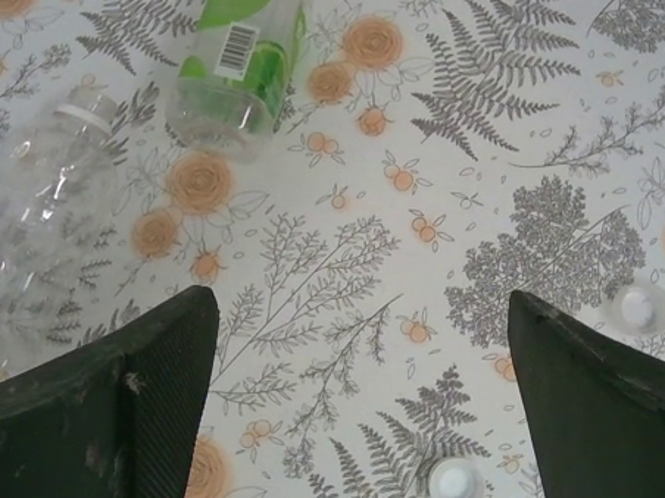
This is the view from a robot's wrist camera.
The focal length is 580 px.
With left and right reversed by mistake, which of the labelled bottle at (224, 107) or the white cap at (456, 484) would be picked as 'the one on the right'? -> the labelled bottle
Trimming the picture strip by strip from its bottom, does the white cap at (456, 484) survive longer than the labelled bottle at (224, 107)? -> no
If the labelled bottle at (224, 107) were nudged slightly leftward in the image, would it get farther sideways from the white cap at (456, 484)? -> yes
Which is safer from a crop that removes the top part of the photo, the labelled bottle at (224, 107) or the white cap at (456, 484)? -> the white cap
